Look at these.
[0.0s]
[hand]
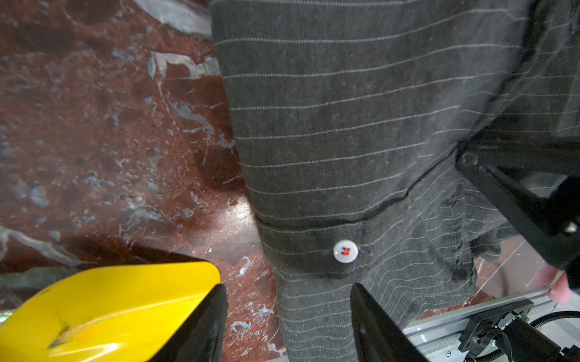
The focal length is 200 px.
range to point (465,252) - 18.2cm
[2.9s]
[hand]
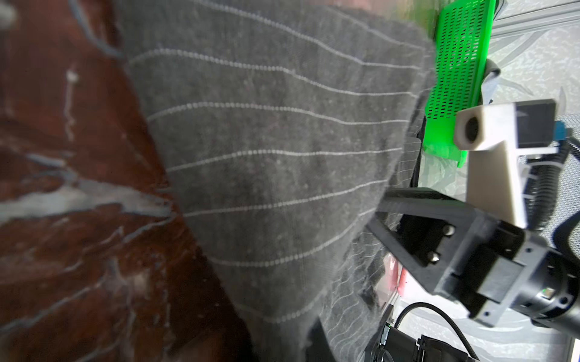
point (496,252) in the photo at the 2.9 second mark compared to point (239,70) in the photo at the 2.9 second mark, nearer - Point (239,70) in the photo at the 2.9 second mark
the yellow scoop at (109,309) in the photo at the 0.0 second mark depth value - 9.3cm
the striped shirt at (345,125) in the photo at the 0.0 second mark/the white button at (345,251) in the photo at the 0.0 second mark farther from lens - The white button
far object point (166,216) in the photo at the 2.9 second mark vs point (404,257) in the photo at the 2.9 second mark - Point (404,257) in the photo at the 2.9 second mark
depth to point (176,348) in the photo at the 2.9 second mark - 8.3cm
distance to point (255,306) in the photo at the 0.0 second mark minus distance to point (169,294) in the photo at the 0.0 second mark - 4.7cm
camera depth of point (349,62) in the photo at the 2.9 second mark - 7.7cm
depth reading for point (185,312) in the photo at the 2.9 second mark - 8.4cm
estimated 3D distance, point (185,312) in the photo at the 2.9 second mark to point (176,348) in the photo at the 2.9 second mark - 1.4cm
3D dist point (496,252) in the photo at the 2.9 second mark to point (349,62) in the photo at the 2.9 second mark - 14.7cm
